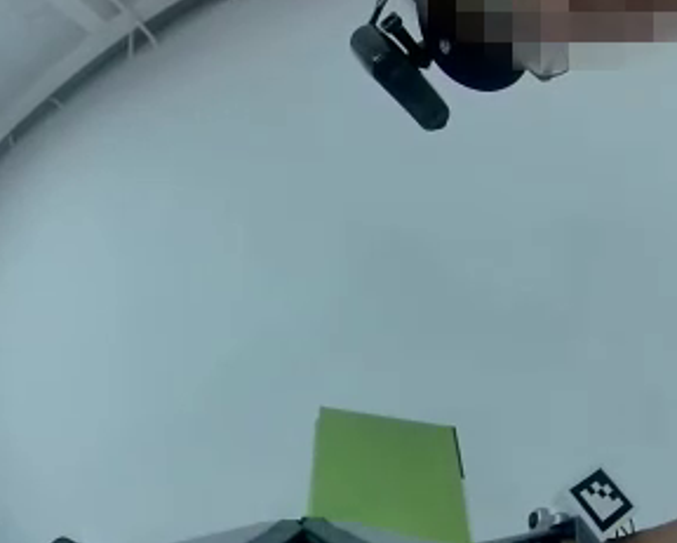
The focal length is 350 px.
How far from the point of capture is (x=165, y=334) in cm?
89.2

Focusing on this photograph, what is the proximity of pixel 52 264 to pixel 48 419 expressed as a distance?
0.626 metres

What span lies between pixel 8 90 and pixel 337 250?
7.290ft

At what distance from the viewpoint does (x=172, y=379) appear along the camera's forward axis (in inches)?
33.20

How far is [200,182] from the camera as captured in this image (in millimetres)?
1000

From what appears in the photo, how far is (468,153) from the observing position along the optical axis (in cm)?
76.1

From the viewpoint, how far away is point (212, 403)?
0.789 meters

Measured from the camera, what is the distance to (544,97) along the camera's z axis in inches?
29.25

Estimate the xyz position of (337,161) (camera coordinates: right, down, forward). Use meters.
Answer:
(0.000, -0.268, 0.863)

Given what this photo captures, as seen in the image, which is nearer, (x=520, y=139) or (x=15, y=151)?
(x=520, y=139)

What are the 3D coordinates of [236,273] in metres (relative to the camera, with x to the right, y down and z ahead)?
(-0.255, 0.002, 0.869)

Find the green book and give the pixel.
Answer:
(389, 480)

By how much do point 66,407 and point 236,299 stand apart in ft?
2.572

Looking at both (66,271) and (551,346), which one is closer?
(551,346)

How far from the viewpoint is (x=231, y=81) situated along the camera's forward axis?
42.54 inches

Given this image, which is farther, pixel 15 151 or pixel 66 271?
pixel 15 151

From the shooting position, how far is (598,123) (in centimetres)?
69.0

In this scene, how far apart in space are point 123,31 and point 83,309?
116.8 centimetres
